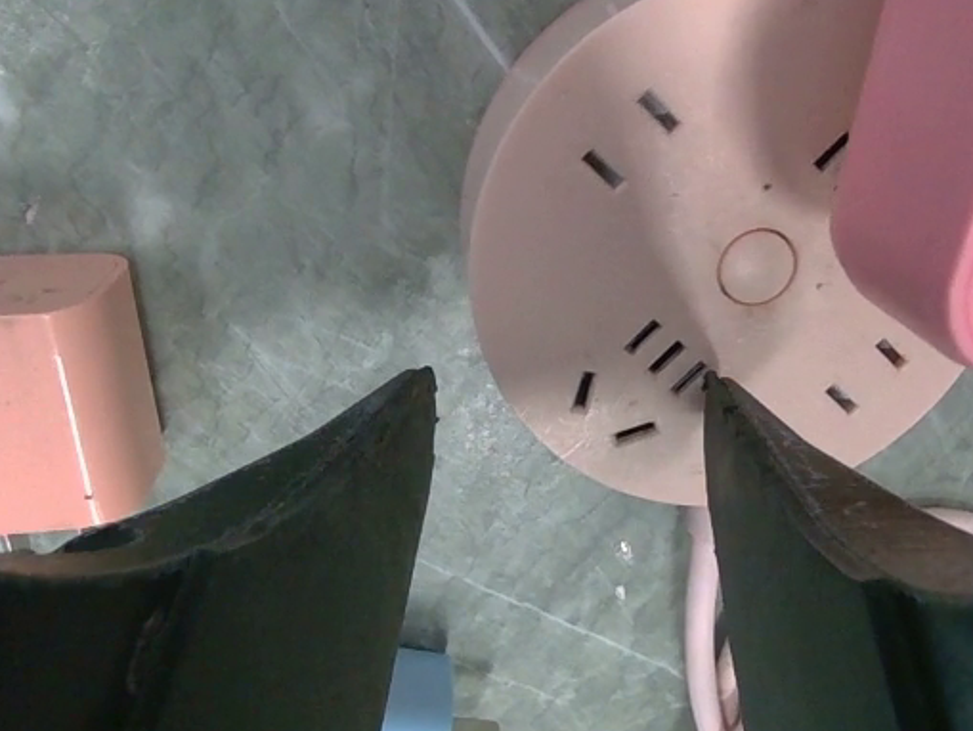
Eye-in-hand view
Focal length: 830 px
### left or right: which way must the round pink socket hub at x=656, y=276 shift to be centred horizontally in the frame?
left

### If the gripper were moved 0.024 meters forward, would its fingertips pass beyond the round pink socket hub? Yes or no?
Yes

